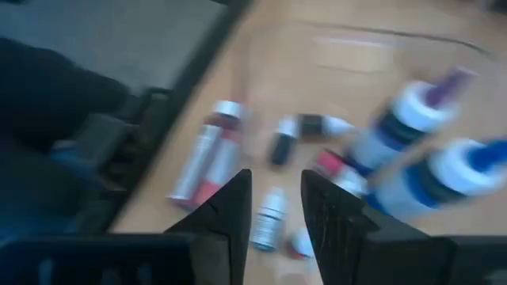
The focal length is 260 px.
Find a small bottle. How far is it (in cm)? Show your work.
Position in the image: (270, 221)
Endpoints: (262, 250), (278, 188)
Apparent span = sqrt((278 - 262)^2 + (250 - 188)^2) = 64 px
Real span ≈ 5.0 cm
Distance = focal length * real span / apparent span = 260 * 5.0 / 64 = 20.3 cm
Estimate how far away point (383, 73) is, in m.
0.29
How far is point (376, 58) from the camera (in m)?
0.30
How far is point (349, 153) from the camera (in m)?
0.22
